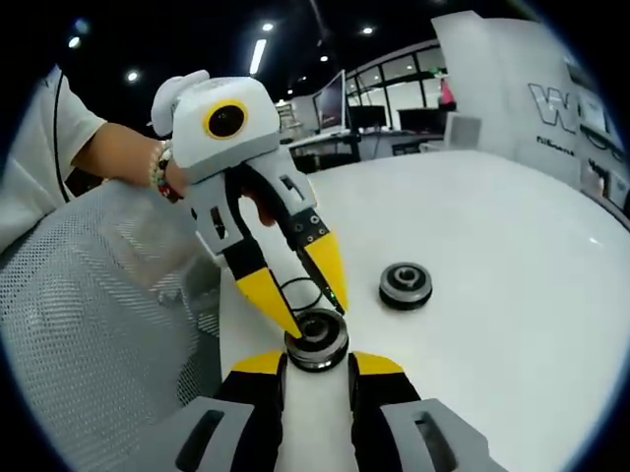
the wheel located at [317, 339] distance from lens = 119 mm
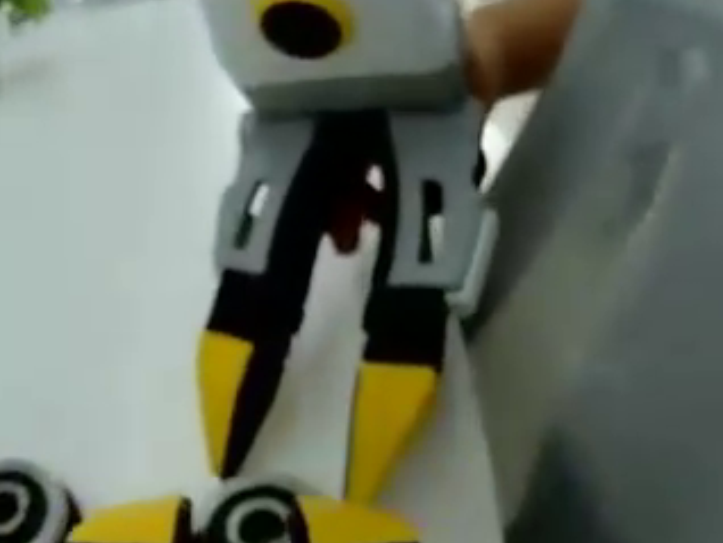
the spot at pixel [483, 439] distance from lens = 174 mm
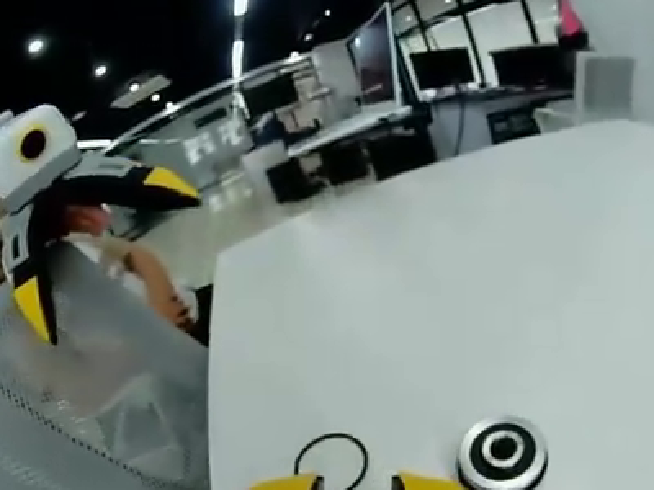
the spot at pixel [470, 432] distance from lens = 133 mm
